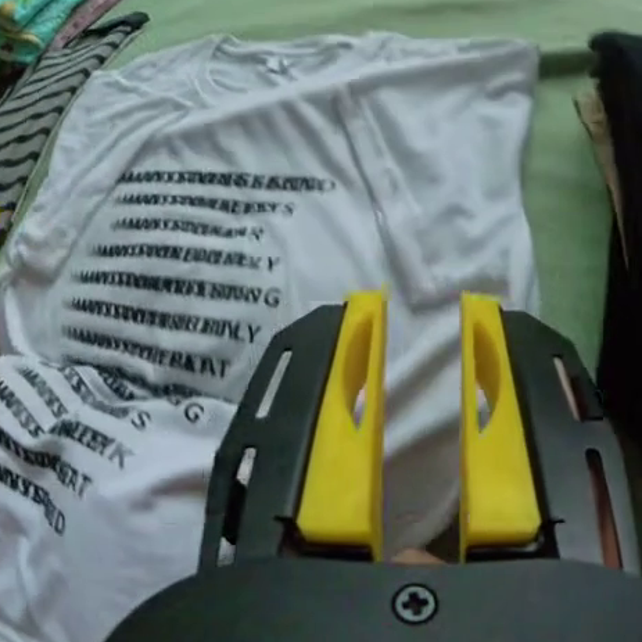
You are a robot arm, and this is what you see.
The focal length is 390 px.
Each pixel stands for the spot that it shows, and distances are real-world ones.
Prompt: Give an estimate of the distance between the spot at pixel [526, 219] and the spot at pixel [101, 366].
Response: About 352 millimetres

Prompt: Which has the larger depth value, the spot at pixel [350, 497] or the spot at pixel [301, 240]?
Response: The spot at pixel [301, 240]

Prompt: What's the 3D distance the spot at pixel [350, 497] to the spot at pixel [571, 300]?
Response: About 223 millimetres

Prompt: Now find how far the spot at pixel [187, 70] is from the spot at pixel [301, 240].
Response: About 308 millimetres

Prompt: depth check: the spot at pixel [101, 366] beyond the spot at pixel [187, 70]?
Response: Nope

Prompt: Are the camera and the spot at pixel [516, 477] more than 25 millimetres apart?
Response: Yep

Prompt: What depth does the camera see the spot at pixel [526, 219] at?
Response: About 246 millimetres

Prompt: If I'm looking through this camera, how far away is the spot at pixel [571, 300]?
Response: About 217 millimetres

